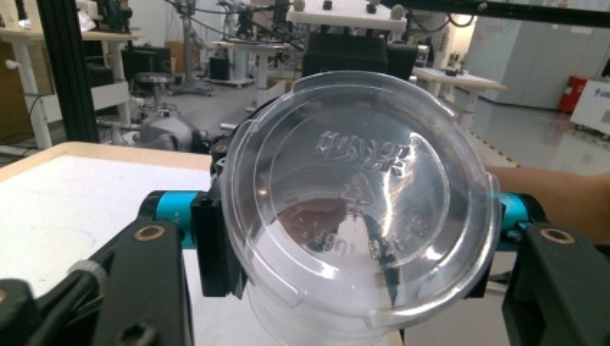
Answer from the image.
How far does pixel (276, 202) lie from the point of view of this shot? 78mm
Please report the distance between the lens and pixel (376, 215). 79mm
Range to pixel (206, 255)? 82mm
